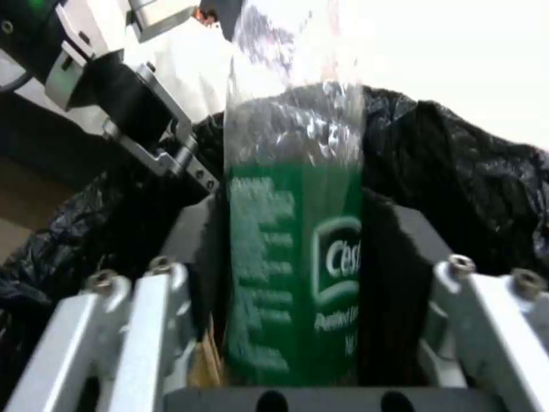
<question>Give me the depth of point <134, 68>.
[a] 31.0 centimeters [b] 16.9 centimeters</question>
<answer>b</answer>
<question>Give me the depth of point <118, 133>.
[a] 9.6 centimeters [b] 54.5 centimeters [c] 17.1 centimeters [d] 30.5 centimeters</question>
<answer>c</answer>
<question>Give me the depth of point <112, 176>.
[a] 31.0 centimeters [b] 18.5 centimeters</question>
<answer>b</answer>
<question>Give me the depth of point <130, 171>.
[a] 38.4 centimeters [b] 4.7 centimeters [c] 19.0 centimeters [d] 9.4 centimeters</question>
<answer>c</answer>
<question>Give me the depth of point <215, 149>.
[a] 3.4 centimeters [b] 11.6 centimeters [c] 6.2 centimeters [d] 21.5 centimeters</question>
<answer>d</answer>
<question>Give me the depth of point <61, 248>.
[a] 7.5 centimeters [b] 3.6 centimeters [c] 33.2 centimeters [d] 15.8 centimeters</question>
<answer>d</answer>
